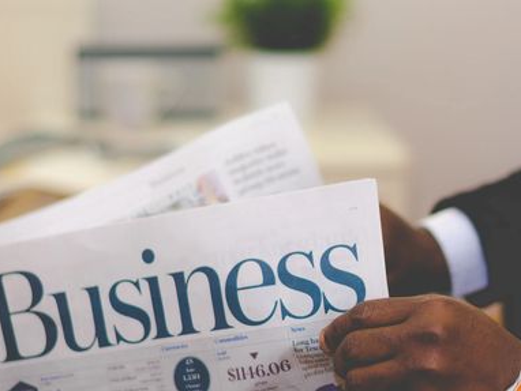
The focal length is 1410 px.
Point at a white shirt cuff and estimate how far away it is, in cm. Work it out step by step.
Position in the image: (460, 249)
Endpoints: (442, 210), (476, 290)
Size in the image = √((476 - 442)² + (290 - 210)²) = 87 px
Actual size ≈ 9.0 cm
Depth = focal length · actual size / size in the image = 1410 · 9.0 / 87 = 145.9 cm
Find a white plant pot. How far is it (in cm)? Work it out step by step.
Position in the image: (284, 81)
Endpoints: (247, 72), (317, 90)
Size in the image = √((317 - 247)² + (90 - 72)²) = 72 px
Actual size ≈ 12.1 cm
Depth = focal length · actual size / size in the image = 1410 · 12.1 / 72 = 237.0 cm
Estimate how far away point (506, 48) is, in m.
2.771
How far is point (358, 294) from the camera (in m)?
1.126
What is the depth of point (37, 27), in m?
2.406
